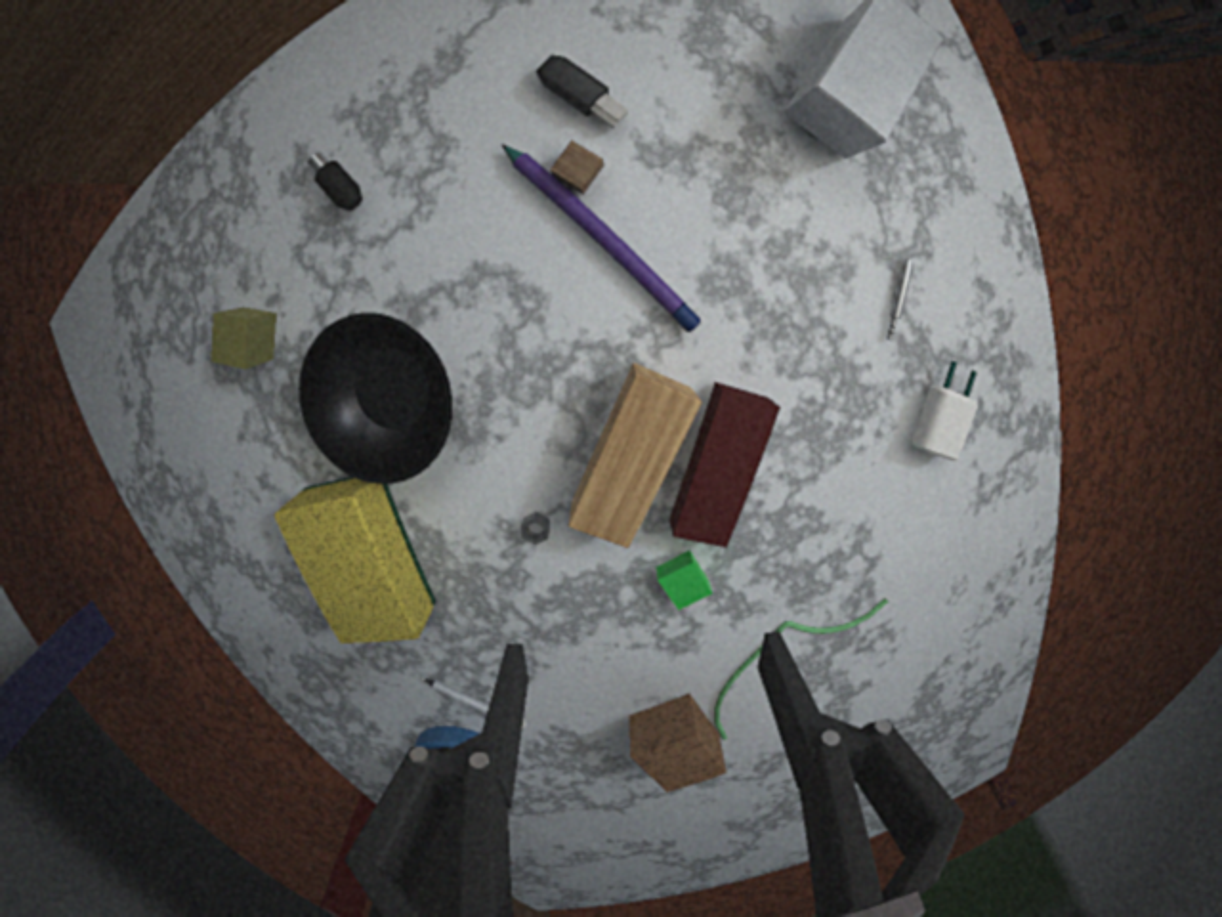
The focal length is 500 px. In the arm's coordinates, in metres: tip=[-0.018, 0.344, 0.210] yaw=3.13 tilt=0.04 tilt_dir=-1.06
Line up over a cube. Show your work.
Cube: at (577, 167)
Going straight down, the gripper lands at: (630, 495)
Error right in the image ~ -0.022 m
Error up in the image ~ 0.163 m
Image right, in the arm's axes = (cos(yaw), sin(yaw)) = (cos(3.13), sin(3.13)) = (-1.000, 0.012)
Image up, in the arm's axes = (-sin(yaw), cos(yaw)) = (-0.012, -1.000)
Move = error right * image right + error up * image up = -0.022 * (-1.000, 0.012) + 0.163 * (-0.012, -1.000) = (0.020, -0.163) m
Target = tip + move = (-0.018, 0.344) + (0.020, -0.163) = (0.002, 0.181) m
Distance to move = sqrt(0.020**2 + (-0.163)**2) = 0.164 m
Lined up to begin with (within 0.02 m)? 0.164 >= 0.02, so no
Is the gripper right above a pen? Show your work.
Pen: at (604, 237)
Going straight down, the gripper lands at: (630, 495)
Error right in the image ~ -0.009 m
Error up in the image ~ 0.127 m
Image right, in the arm's axes = (cos(yaw), sin(yaw)) = (cos(3.13), sin(3.13)) = (-1.000, 0.012)
Image up, in the arm's axes = (-sin(yaw), cos(yaw)) = (-0.012, -1.000)
Move = error right * image right + error up * image up = -0.009 * (-1.000, 0.012) + 0.127 * (-0.012, -1.000) = (0.007, -0.127) m
Target = tip + move = (-0.018, 0.344) + (0.007, -0.127) = (-0.011, 0.217) m
Distance to move = sqrt(0.007**2 + (-0.127)**2) = 0.127 m
Lined up (within 0.02 m)? 0.127 >= 0.02, so no
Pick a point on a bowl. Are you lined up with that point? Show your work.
Bowl: at (375, 398)
Going straight down, the gripper lands at: (630, 495)
Error right in the image ~ -0.144 m
Error up in the image ~ 0.049 m
Image right, in the arm's axes = (cos(yaw), sin(yaw)) = (cos(3.13), sin(3.13)) = (-1.000, 0.012)
Image up, in the arm's axes = (-sin(yaw), cos(yaw)) = (-0.012, -1.000)
Move = error right * image right + error up * image up = -0.144 * (-1.000, 0.012) + 0.049 * (-0.012, -1.000) = (0.143, -0.051) m
Target = tip + move = (-0.018, 0.344) + (0.143, -0.051) = (0.125, 0.293) m
Distance to move = sqrt(0.143**2 + (-0.051)**2) = 0.152 m
Lined up (within 0.02 m)? 0.152 >= 0.02, so no
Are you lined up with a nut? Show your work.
Nut: at (533, 535)
Going straight down, the gripper lands at: (630, 495)
Error right in the image ~ -0.058 m
Error up in the image ~ -0.040 m
Image right, in the arm's axes = (cos(yaw), sin(yaw)) = (cos(3.13), sin(3.13)) = (-1.000, 0.012)
Image up, in the arm's axes = (-sin(yaw), cos(yaw)) = (-0.012, -1.000)
Move = error right * image right + error up * image up = -0.058 * (-1.000, 0.012) + (-0.040) * (-0.012, -1.000) = (0.058, 0.039) m
Target = tip + move = (-0.018, 0.344) + (0.058, 0.039) = (0.040, 0.383) m
Distance to move = sqrt(0.058**2 + 0.039**2) = 0.070 m
Lined up (within 0.02 m)? 0.070 >= 0.02, so no
